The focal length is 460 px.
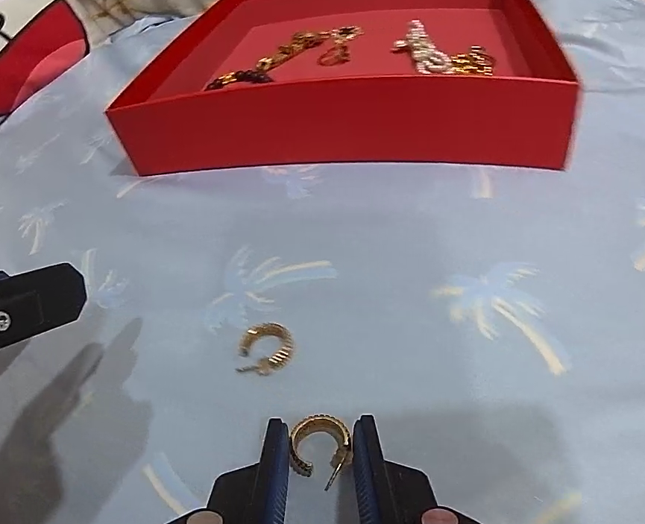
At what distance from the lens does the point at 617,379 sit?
0.123 meters

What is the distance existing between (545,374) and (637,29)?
1.136 ft

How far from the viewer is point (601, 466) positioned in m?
0.105

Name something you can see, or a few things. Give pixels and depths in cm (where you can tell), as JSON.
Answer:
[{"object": "gold hoop earring", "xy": [311, 438]}, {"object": "red tray", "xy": [341, 129], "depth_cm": 21.3}]

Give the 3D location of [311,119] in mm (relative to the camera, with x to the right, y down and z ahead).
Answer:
(-5, -68, 212)

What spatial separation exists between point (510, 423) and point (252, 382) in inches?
3.24

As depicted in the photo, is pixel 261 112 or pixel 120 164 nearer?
pixel 261 112

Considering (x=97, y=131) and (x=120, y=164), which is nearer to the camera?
(x=120, y=164)

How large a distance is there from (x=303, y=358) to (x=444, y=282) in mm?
58

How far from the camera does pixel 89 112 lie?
1.208ft

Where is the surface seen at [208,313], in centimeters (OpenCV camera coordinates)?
(-4.3, 1.9, 17.1)

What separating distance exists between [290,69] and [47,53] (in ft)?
1.167

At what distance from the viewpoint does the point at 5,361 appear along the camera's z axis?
171 millimetres

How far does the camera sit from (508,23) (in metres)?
0.323

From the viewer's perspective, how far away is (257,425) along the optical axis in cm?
13.4

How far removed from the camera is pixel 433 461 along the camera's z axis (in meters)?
0.117

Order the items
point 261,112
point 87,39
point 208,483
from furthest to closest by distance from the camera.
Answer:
1. point 87,39
2. point 261,112
3. point 208,483

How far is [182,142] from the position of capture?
234 mm
